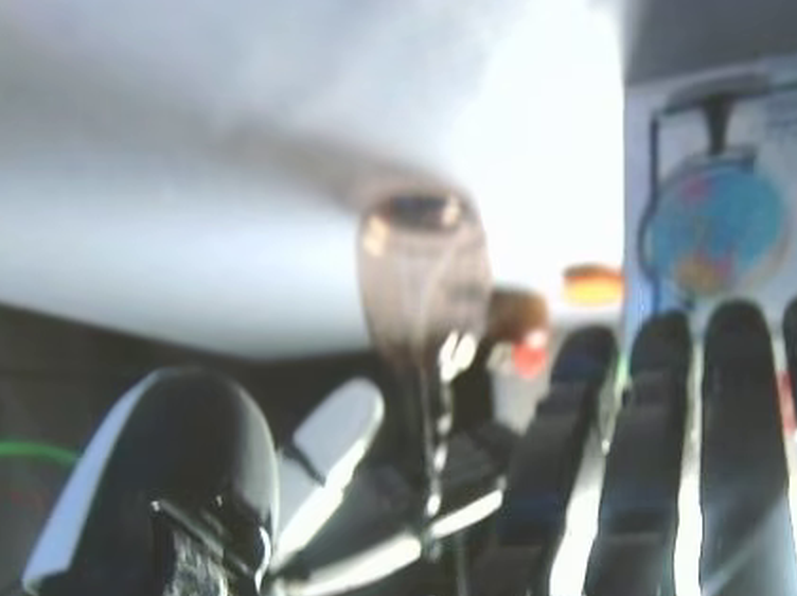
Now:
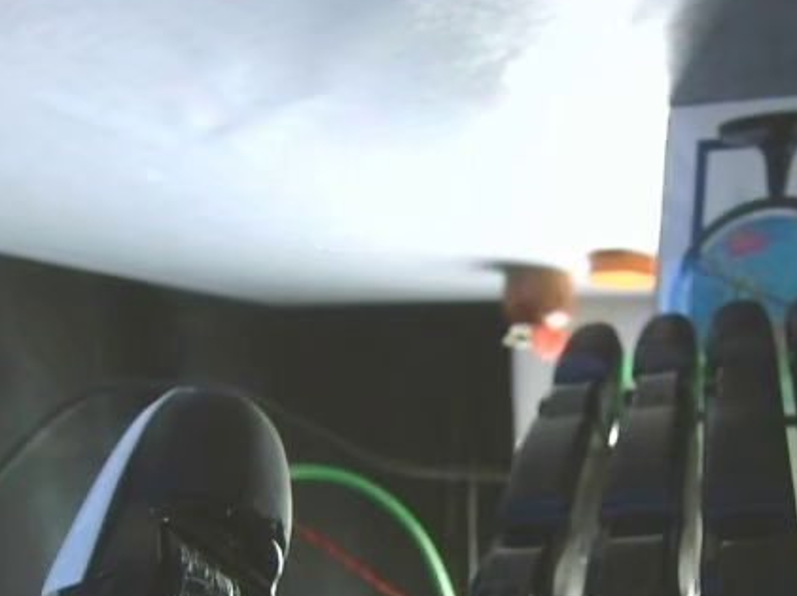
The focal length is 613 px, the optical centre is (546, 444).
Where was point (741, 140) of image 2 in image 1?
[685, 104]
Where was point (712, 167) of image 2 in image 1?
[663, 130]
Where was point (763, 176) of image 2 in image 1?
[706, 131]
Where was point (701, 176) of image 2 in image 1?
[654, 139]
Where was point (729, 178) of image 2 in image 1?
[678, 137]
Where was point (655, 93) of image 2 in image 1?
[612, 74]
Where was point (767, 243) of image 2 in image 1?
[712, 185]
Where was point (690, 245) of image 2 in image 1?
[647, 194]
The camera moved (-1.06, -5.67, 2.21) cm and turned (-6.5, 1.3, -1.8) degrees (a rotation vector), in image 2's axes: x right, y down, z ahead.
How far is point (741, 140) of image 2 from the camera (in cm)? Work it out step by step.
Match in image 1: (685, 104)
Lens distortion: small
Corrected for the turn = (685, 104) rotated by (6.5, -1.3, 1.8) degrees = (693, 14)
Shift in y = 14 − 140 = -126 px
Pixels from centre = 14 − 444 = -430 px
Depth = (focal length × move down − pixels from centre × move ahead) ÷ shift = (613 × (-5.67) − (-430) × 2.21) ÷ (-126) = (-3475.71 − (-950.3)) ÷ (-126) = -2525.41 ÷ (-126) = 20.0 cm
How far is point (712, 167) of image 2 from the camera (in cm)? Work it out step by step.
Match in image 1: (663, 130)
Lens distortion: small
Corrected for the turn = (663, 130) rotated by (6.5, -1.3, 1.8) degrees = (668, 42)
Shift in y = 42 − 167 = -125 px
Pixels from centre = 42 − 444 = -402 px
Depth = (focal length × move down − pixels from centre × move ahead) ÷ shift = (613 × (-5.67) − (-402) × 2.21) ÷ (-125) = (-3475.71 − (-888.42)) ÷ (-125) = -2587.29 ÷ (-125) = 20.7 cm
